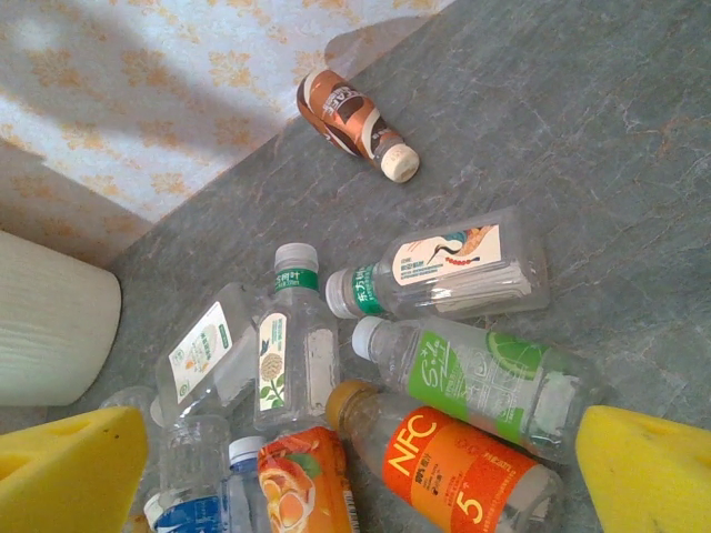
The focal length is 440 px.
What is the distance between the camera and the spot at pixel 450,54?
43.0 centimeters.
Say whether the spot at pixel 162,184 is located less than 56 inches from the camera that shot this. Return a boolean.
True
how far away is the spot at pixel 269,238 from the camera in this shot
50.3 centimeters.
